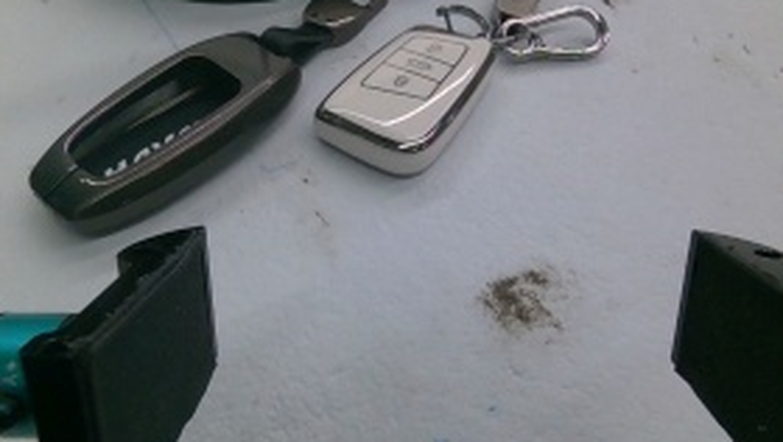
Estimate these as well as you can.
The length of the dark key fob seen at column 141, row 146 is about 83 mm.
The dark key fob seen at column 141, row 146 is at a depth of 185 mm.
